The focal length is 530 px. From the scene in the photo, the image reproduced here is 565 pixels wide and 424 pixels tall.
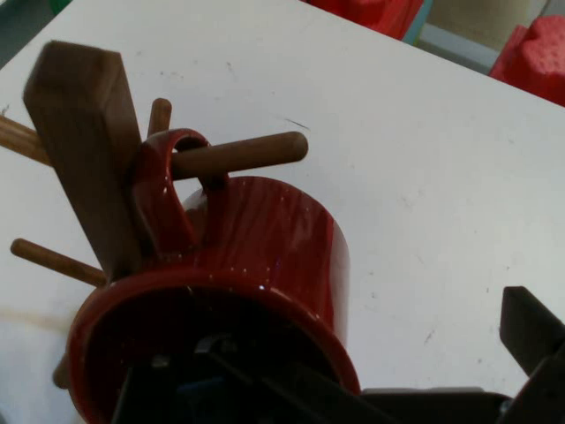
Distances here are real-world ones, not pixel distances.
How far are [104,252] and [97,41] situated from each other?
1.441ft

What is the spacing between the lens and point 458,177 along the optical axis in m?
0.54

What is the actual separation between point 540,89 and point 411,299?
0.39 m

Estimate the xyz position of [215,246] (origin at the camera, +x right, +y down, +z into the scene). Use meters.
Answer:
(-0.022, 0.012, 0.175)

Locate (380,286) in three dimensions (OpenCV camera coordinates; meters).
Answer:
(0.085, 0.066, 0.471)

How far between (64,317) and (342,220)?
9.97 inches

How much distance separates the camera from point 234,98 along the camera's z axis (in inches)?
22.31

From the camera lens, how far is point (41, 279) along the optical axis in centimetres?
44.9

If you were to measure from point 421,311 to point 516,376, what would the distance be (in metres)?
0.09

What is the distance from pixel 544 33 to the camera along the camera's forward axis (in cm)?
71.0

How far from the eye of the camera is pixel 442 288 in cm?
47.6

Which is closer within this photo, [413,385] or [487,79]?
[413,385]

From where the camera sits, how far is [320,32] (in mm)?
627

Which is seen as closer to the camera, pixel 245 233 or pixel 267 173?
pixel 245 233

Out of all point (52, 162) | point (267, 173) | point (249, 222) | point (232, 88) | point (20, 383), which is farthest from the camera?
point (232, 88)

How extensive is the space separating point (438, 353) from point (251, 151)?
0.34m

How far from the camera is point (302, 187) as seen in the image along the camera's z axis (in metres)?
0.52

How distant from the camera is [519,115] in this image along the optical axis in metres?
0.59

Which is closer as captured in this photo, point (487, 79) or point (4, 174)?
point (4, 174)

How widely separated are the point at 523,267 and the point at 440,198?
0.10m

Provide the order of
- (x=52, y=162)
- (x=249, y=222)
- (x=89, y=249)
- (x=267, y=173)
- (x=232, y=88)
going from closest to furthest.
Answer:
1. (x=52, y=162)
2. (x=249, y=222)
3. (x=89, y=249)
4. (x=267, y=173)
5. (x=232, y=88)

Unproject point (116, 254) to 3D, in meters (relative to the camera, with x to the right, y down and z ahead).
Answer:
(-0.069, 0.018, 0.222)

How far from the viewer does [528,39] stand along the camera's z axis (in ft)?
2.37
